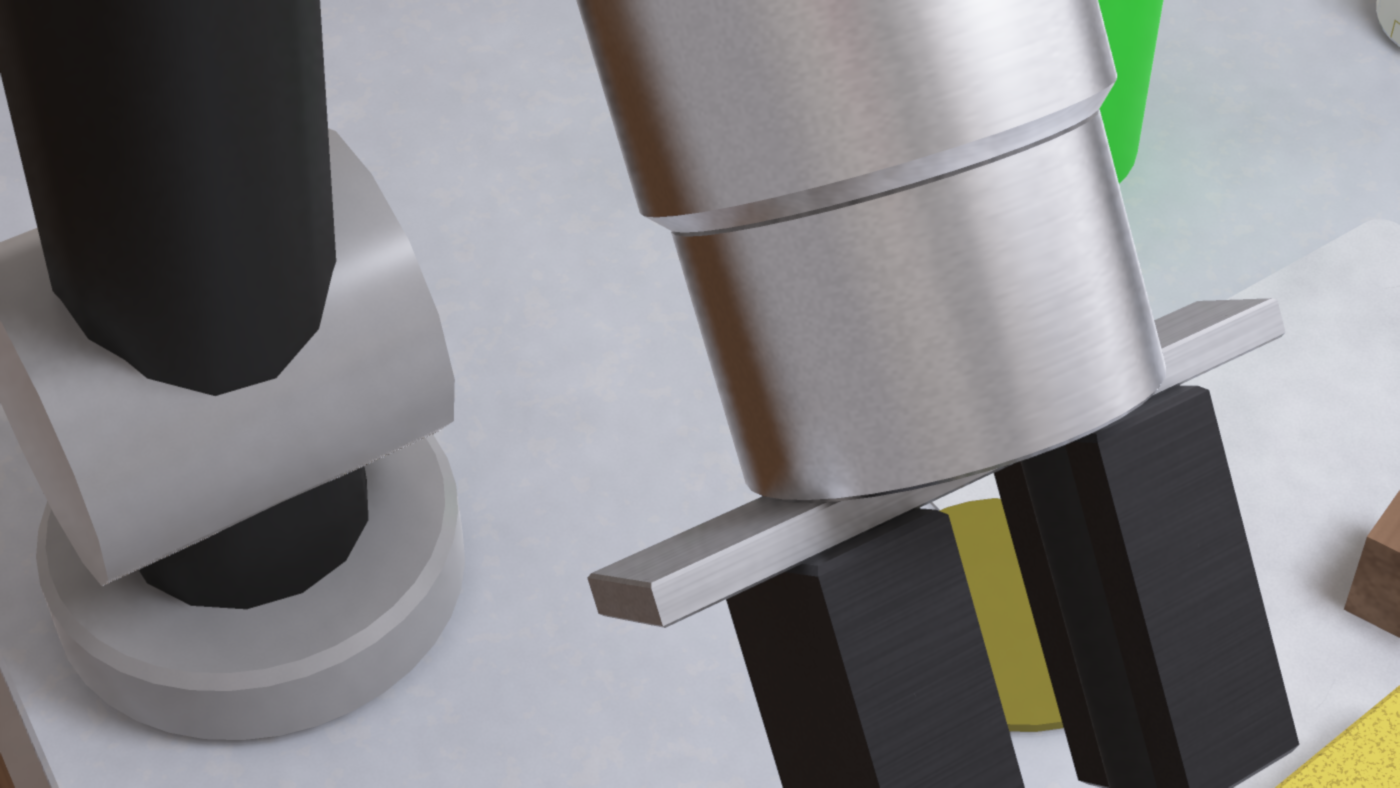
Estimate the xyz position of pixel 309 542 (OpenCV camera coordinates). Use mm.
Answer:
(-125, 48, 724)

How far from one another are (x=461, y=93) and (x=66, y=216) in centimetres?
38.6

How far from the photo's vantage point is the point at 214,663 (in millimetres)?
717

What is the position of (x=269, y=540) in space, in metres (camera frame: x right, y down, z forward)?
(-0.136, 0.046, 0.712)

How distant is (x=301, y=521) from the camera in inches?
28.15

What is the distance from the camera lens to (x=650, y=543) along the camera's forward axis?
0.794 meters

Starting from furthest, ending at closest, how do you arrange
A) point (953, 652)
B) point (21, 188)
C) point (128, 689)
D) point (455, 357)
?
point (21, 188) → point (455, 357) → point (128, 689) → point (953, 652)

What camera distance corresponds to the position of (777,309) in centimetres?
28.5

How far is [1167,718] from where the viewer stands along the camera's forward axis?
31.6 centimetres

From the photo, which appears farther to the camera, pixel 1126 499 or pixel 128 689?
pixel 128 689

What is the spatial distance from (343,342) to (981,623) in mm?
239

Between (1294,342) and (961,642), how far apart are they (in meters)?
0.593

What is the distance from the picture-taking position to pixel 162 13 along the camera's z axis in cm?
52.0

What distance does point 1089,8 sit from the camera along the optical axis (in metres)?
0.287

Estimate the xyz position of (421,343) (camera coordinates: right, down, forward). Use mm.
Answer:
(-84, -15, 680)

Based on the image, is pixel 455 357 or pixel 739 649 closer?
pixel 739 649

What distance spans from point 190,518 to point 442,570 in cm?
10.4

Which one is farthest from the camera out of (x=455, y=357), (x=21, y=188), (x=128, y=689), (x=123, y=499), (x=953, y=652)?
(x=21, y=188)

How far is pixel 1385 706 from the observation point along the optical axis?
701 mm

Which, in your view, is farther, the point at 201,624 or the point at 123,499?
the point at 201,624

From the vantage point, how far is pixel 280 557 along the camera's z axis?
720mm

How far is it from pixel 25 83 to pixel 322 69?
78 mm

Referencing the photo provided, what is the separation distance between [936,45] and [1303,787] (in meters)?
0.467
